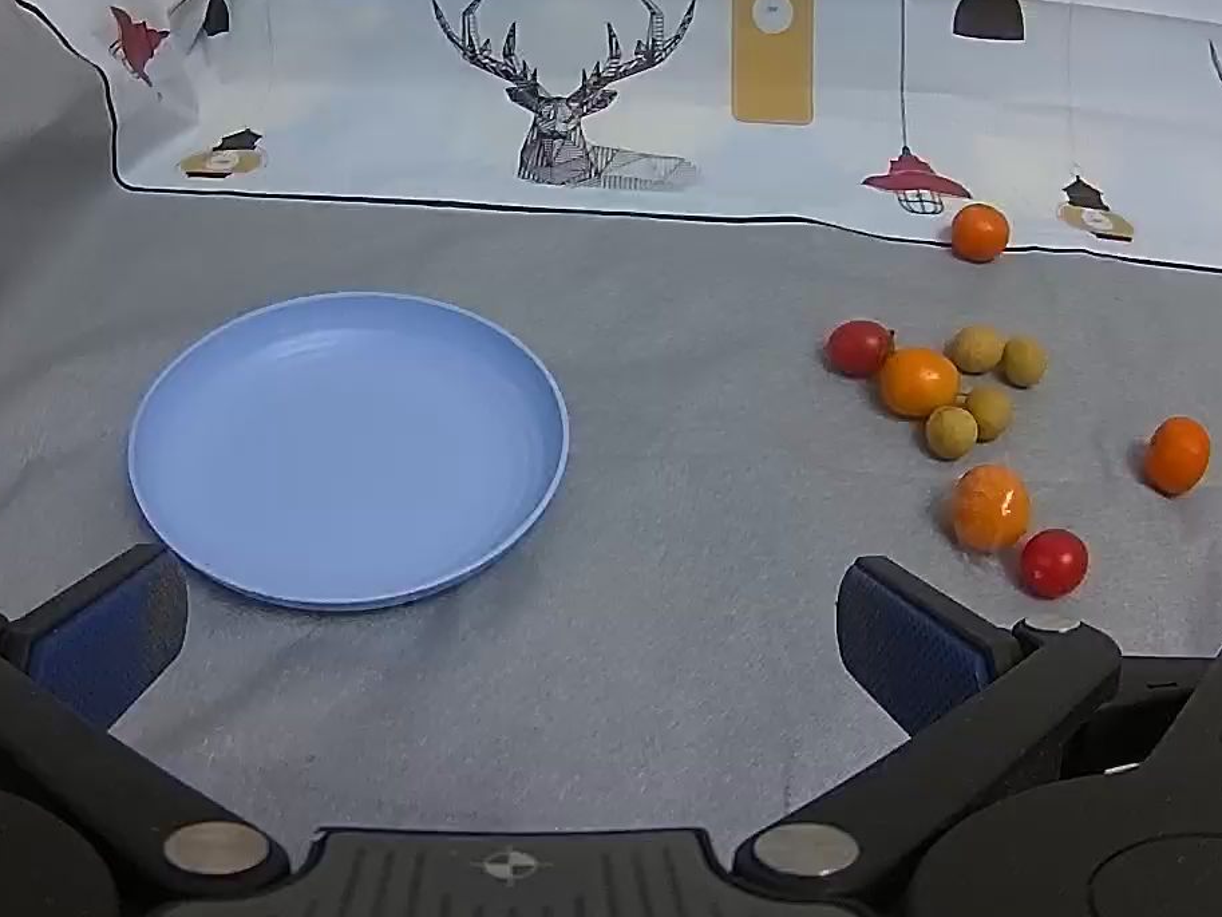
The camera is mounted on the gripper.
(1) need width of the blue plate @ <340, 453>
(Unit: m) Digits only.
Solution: 0.197
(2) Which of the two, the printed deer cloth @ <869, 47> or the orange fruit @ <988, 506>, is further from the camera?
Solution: printed deer cloth
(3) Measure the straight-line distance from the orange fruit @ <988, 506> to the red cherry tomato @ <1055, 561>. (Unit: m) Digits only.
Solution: 0.039
